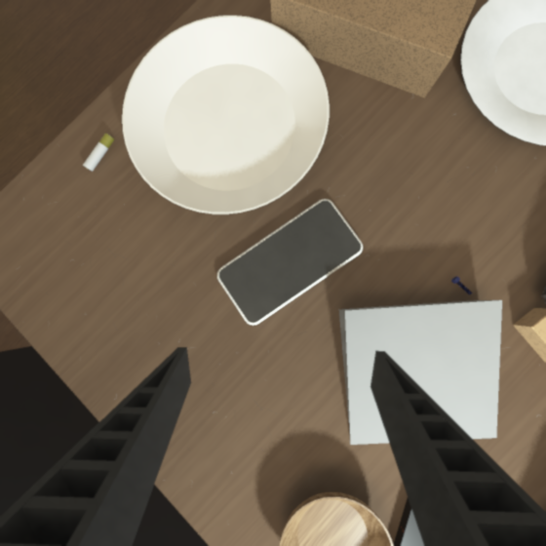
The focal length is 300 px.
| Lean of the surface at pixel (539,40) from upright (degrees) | 90 |
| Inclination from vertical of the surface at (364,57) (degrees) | 0 |
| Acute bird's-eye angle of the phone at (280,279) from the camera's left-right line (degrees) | 34 |
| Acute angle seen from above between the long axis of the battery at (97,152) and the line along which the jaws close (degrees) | 58 |
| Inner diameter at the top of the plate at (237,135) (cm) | 21.1 |
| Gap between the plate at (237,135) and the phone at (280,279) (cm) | 3.1 |
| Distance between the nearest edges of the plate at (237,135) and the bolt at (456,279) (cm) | 18.4 |
